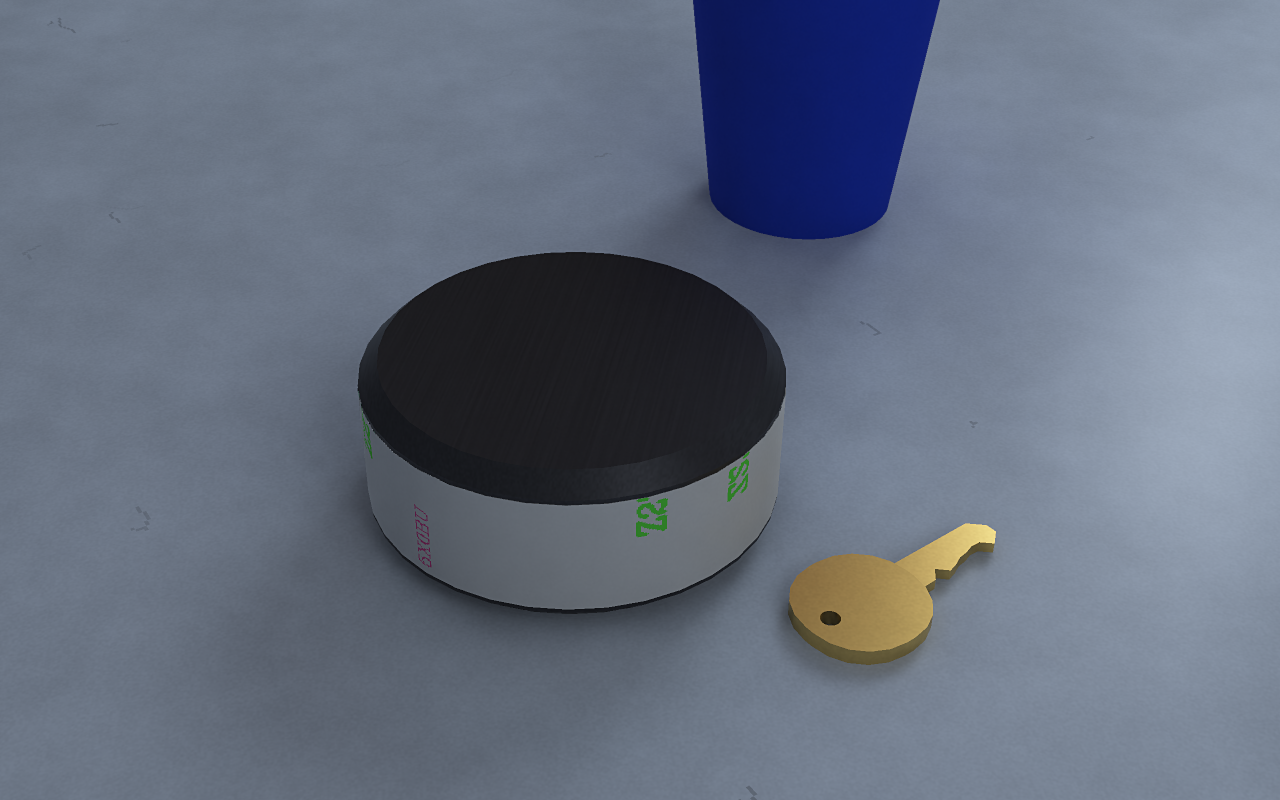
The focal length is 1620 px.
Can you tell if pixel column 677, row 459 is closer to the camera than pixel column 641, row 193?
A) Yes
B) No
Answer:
A) Yes
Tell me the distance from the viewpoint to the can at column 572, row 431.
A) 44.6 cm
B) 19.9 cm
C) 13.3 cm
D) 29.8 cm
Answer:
D) 29.8 cm
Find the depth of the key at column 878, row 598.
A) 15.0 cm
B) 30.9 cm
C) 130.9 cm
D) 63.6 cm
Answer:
B) 30.9 cm
